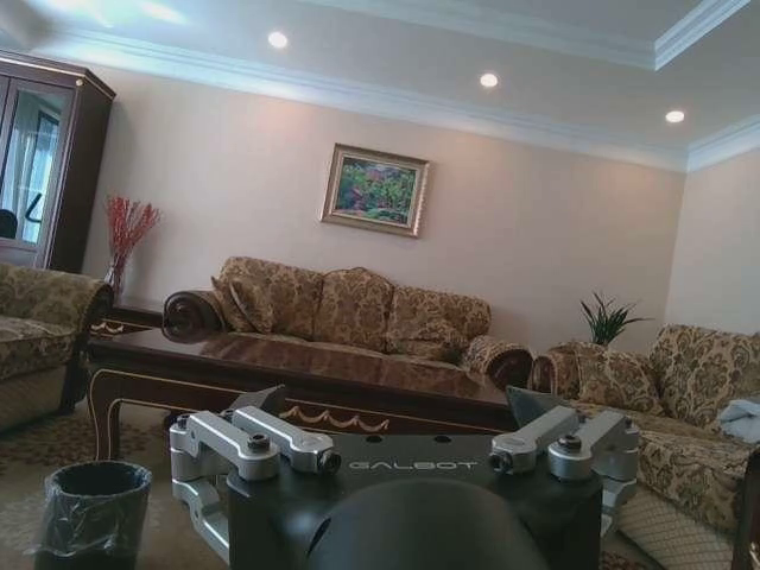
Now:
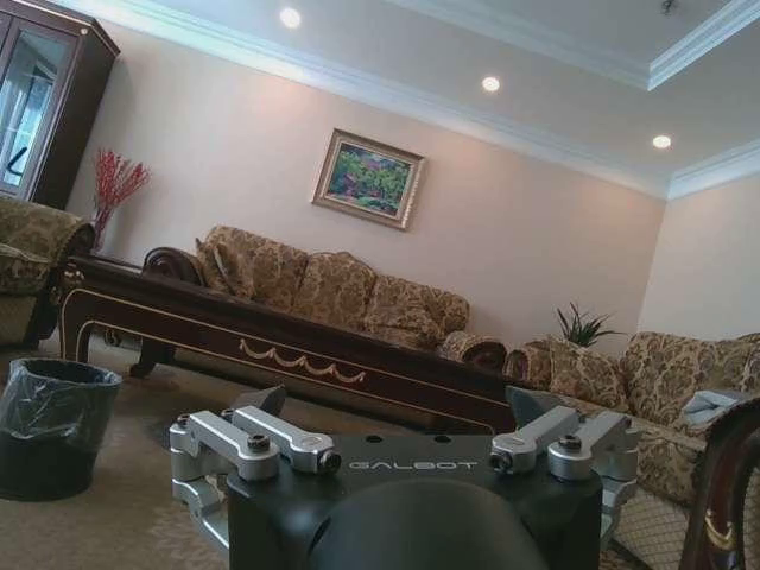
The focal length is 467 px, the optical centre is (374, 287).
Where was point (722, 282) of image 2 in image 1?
[752, 258]
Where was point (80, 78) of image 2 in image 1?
[81, 129]
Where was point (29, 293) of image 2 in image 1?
[58, 364]
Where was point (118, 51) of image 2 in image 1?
[113, 94]
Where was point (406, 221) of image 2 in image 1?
[417, 228]
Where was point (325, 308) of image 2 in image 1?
[346, 327]
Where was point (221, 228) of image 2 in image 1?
[235, 259]
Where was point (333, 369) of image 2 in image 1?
[356, 420]
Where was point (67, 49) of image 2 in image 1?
[65, 102]
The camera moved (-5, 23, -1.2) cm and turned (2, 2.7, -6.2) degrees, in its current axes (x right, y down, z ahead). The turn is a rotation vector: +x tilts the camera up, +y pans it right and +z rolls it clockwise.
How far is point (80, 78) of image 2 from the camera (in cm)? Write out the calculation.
Same point in image 1: (81, 129)
Lens distortion: small
Corrected for the turn = (81, 129) rotated by (-2, -2.7, 6.2) degrees = (72, 110)
Shift in y = 110 - 78 = 32 px
Pixels from centre = 110 - 287 = -177 px
Depth = (focal length · move down - pixels from centre · move ahead) / shift = (467 · 23 - (-177) · (-1.2)) / 32 = (10741 - 212.4) / 32 = 10528.6 / 32 = 329.0 cm
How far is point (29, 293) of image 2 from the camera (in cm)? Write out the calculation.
Same point in image 1: (58, 364)
Lens distortion: small
Corrected for the turn = (58, 364) rotated by (-2, -2.7, 6.2) degrees = (15, 346)
Shift in y = 346 - 293 = 53 px
Pixels from centre = 346 - 287 = 59 px
Depth = (focal length · move down - pixels from centre · move ahead) / shift = (467 · 23 - 59 · (-1.2)) / 53 = (10741 - (-70.8)) / 53 = 10811.8 / 53 = 204.0 cm
